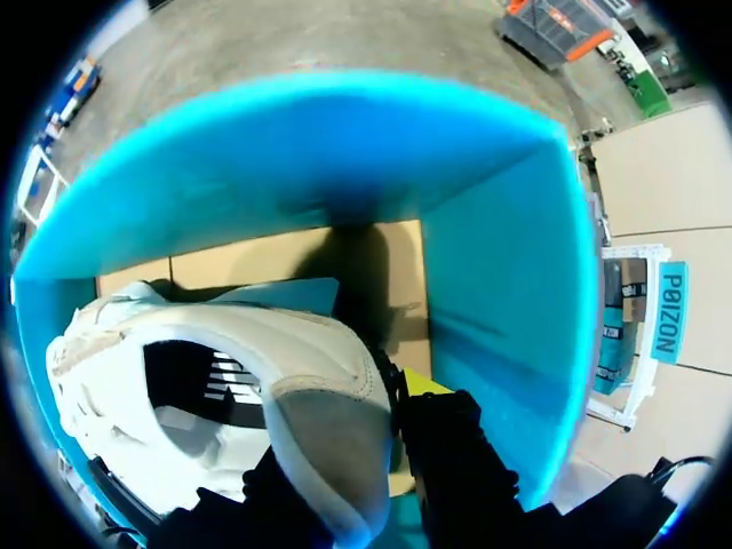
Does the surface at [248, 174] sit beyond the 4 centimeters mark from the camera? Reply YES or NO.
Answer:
YES
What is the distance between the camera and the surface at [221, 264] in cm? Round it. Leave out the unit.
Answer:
15
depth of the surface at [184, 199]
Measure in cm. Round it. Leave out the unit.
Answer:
7
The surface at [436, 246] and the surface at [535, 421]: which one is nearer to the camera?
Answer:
surface at [535, 421]
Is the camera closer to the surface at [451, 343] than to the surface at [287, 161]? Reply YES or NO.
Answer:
NO
